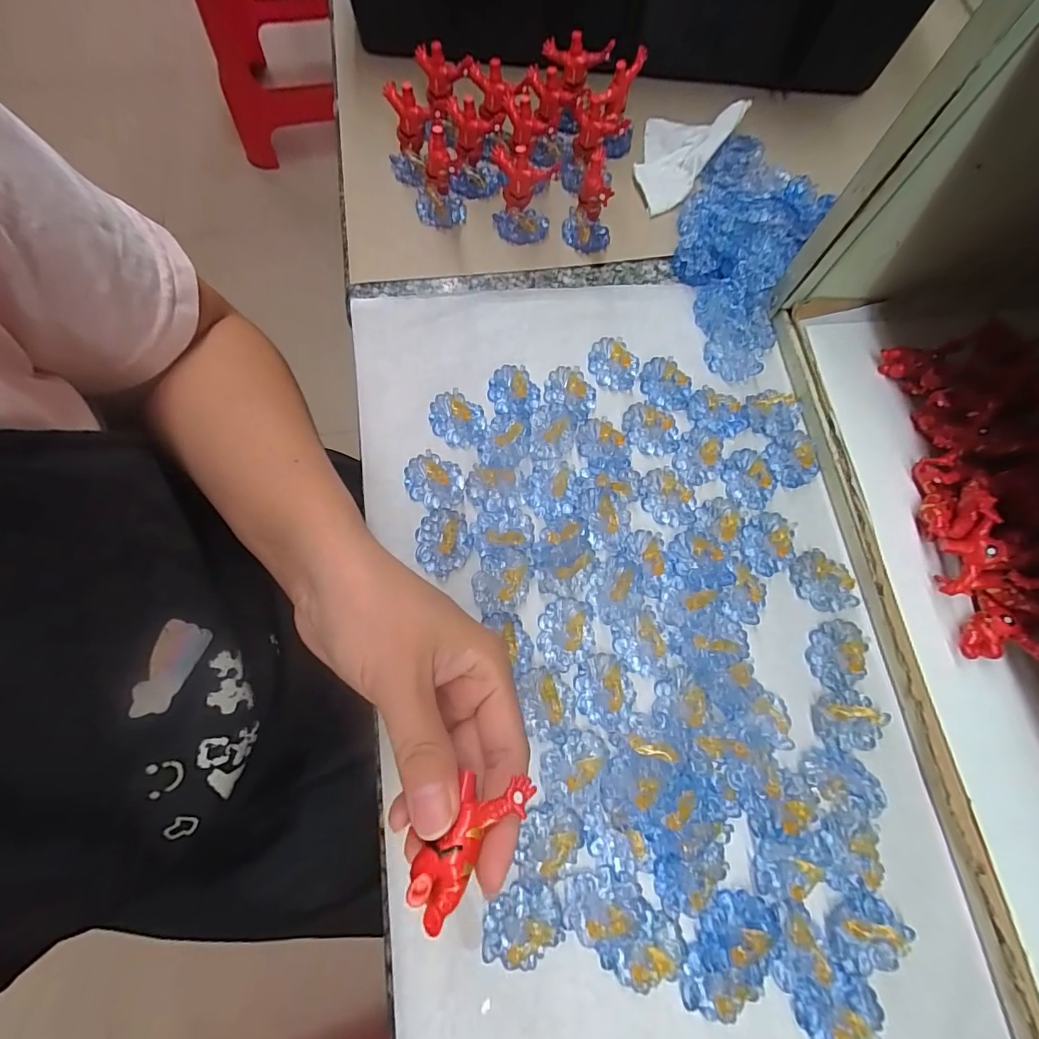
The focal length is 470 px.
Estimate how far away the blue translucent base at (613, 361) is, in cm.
30.3
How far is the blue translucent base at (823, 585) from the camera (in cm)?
26.6
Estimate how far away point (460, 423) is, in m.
0.28
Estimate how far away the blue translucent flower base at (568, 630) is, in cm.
25.3
